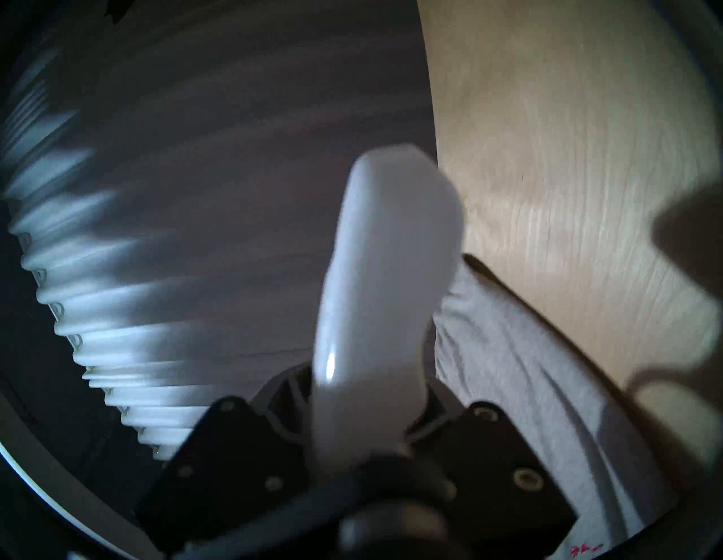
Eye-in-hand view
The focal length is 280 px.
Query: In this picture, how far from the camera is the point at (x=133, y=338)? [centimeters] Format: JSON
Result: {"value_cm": 133.6}
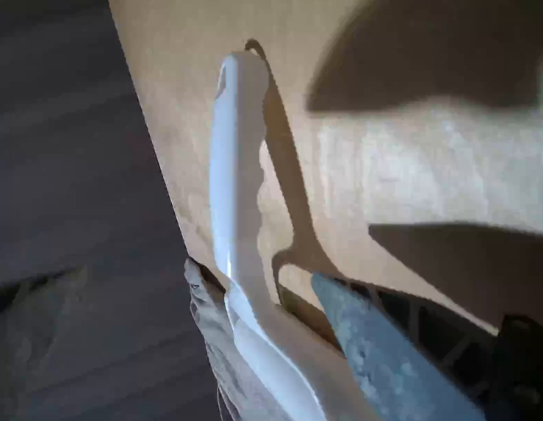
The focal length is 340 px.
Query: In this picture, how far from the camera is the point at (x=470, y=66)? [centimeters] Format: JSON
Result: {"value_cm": 7.9}
